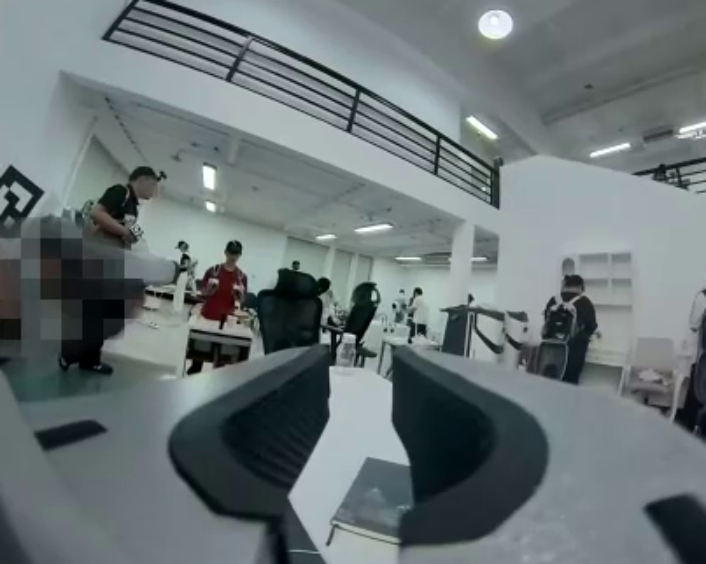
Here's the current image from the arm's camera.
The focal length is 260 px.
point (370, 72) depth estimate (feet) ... 9.9
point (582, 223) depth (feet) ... 9.2
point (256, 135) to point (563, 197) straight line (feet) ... 13.7
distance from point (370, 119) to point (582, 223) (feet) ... 10.6
